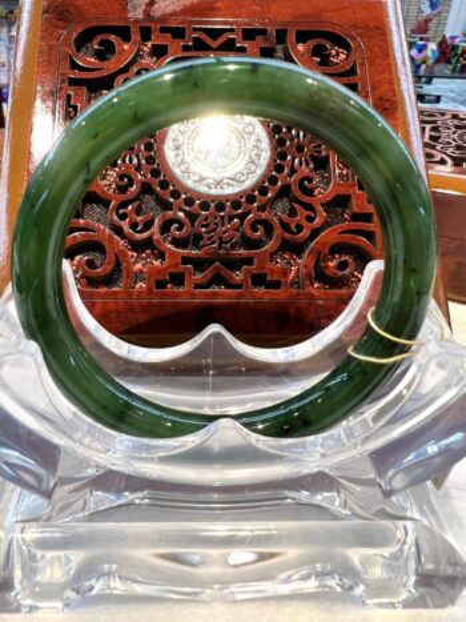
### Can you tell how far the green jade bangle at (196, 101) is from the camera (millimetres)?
From where the picture was taken, the green jade bangle at (196, 101) is about 164 mm away.

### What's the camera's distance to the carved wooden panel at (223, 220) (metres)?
From the viewpoint of this photo, the carved wooden panel at (223, 220) is 0.220 m away.

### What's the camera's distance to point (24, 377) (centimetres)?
Point (24, 377) appears at a camera distance of 16.8 cm.

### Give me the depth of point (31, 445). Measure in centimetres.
The distance from the camera to point (31, 445) is 16.9 cm.

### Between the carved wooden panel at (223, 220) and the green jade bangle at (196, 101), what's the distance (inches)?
The distance separating the carved wooden panel at (223, 220) and the green jade bangle at (196, 101) is roughly 2.3 in.

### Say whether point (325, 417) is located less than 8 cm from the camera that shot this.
no

